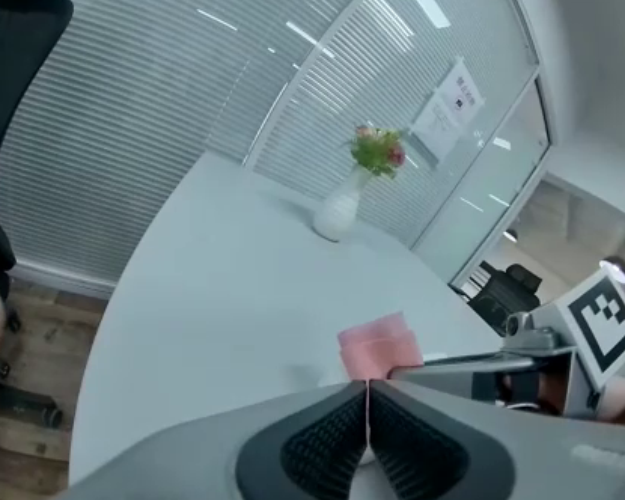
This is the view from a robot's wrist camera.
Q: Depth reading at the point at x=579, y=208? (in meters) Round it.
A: The point at x=579, y=208 appears at a camera distance of 2.33m.
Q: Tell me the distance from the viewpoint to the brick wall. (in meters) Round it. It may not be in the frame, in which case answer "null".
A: null
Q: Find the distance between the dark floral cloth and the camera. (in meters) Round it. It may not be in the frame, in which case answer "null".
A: null
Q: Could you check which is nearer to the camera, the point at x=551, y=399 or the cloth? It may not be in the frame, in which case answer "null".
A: Checking the point at x=551, y=399 against the cloth, the one with less depth is the point at x=551, y=399.
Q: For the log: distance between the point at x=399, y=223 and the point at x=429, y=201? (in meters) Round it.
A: Straight-line distance, the point at x=399, y=223 to the point at x=429, y=201: 0.25m.
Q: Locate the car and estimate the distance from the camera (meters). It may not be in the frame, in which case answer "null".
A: null
